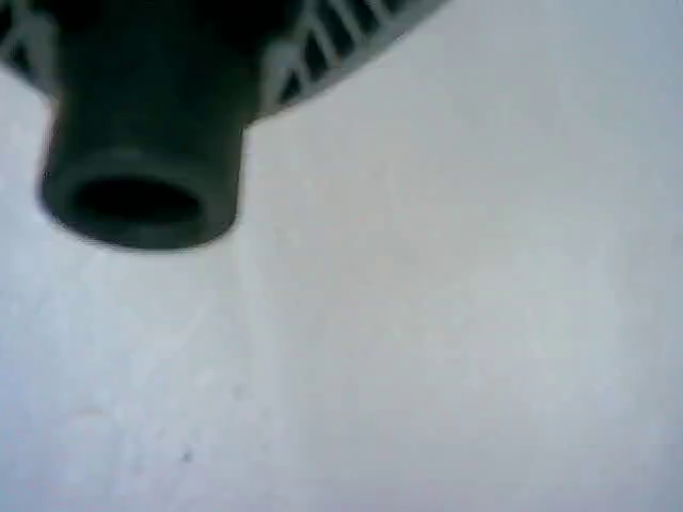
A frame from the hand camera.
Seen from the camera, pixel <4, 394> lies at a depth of 0.266 m.
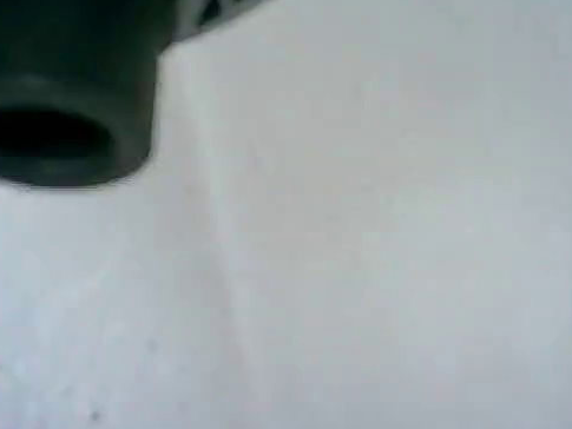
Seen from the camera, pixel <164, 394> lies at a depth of 0.234 m.
